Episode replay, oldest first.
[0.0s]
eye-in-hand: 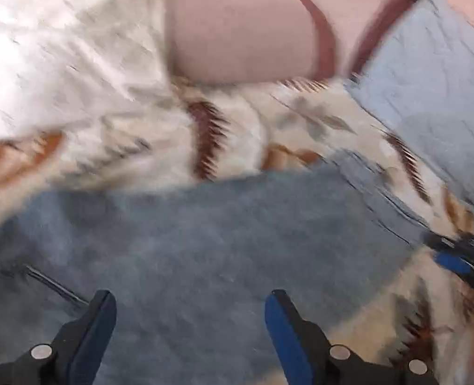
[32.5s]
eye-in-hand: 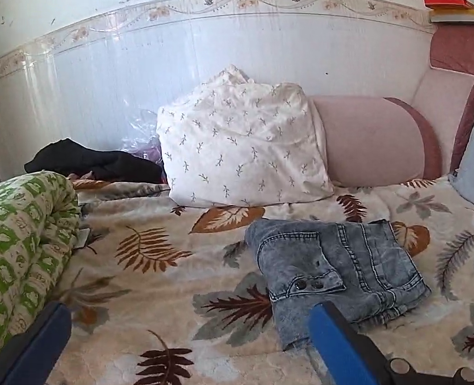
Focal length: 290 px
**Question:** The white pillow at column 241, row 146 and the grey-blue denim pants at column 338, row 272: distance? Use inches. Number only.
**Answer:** 14.1

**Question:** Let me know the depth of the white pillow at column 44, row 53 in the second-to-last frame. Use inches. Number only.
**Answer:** 10.8

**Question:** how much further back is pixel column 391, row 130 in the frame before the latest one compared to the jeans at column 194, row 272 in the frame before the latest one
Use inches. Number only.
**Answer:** 12.5

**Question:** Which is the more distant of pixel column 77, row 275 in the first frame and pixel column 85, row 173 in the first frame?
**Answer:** pixel column 85, row 173 in the first frame

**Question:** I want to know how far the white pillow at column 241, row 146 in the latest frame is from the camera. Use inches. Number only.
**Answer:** 24.3

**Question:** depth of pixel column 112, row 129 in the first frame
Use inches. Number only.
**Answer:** 14.3

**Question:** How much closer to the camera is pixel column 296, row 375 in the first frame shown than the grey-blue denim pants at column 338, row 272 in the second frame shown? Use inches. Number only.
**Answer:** 10.8

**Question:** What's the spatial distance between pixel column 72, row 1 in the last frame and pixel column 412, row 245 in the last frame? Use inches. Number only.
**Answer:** 49.0

